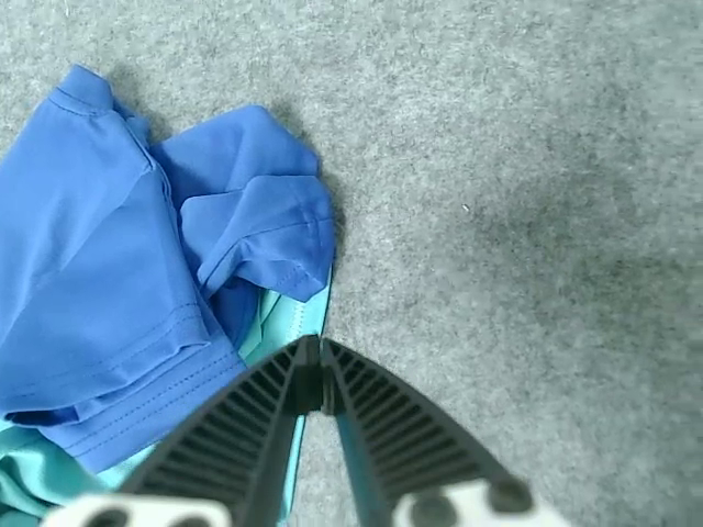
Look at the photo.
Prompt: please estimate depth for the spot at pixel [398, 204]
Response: Maybe 18.4 cm.

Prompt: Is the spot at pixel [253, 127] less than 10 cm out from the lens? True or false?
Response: False

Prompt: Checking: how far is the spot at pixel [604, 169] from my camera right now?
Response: 17.4 cm or so.

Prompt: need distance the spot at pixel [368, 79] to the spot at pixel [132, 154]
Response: They're about 9.5 cm apart.

